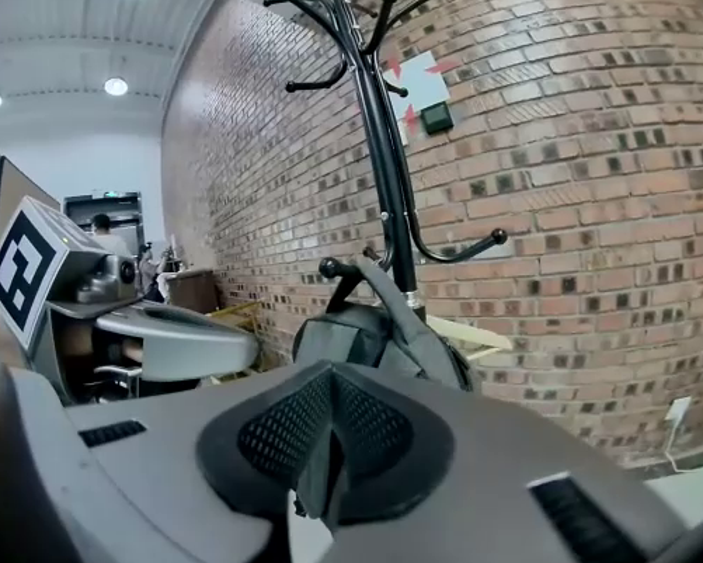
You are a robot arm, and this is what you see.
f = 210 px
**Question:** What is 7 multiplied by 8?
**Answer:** Seven multiplied by eight is 56.

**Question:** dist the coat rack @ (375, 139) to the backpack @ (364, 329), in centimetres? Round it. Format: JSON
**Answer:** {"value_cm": 26}

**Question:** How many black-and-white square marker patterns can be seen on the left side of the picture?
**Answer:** There is one black-and-white marker pattern.

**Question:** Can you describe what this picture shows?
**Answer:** A wide-angle view over a grey gripper shows a black coat rack with a grey bag hanging from it beside a brick wall, with a marker cube on the left and people in the background.

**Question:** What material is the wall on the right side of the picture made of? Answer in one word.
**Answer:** Brick

